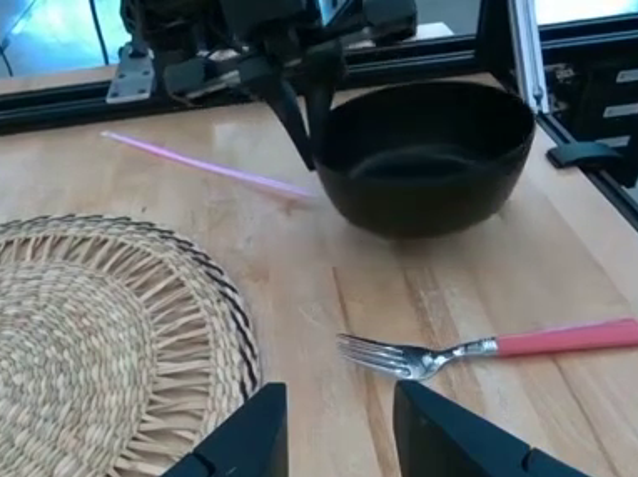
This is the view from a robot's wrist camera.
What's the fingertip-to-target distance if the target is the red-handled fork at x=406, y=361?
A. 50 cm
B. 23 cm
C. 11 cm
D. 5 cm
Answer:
B.
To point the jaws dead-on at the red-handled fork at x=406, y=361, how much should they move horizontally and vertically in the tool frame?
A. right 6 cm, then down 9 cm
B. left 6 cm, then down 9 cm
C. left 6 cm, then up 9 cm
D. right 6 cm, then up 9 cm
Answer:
A.
